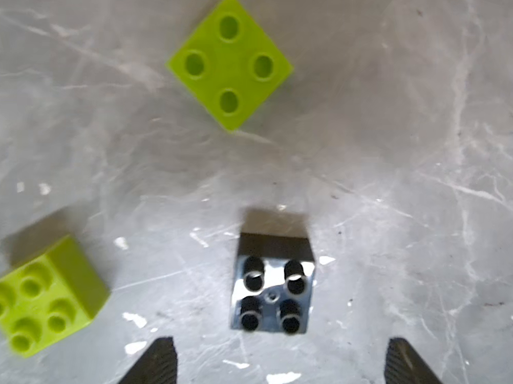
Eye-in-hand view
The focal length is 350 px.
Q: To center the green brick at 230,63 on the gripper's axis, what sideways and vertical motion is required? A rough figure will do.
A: left: 2 centimetres and up: 6 centimetres
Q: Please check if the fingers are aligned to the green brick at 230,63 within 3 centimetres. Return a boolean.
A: false
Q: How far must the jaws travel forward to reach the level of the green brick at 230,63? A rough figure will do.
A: roughly 6 centimetres
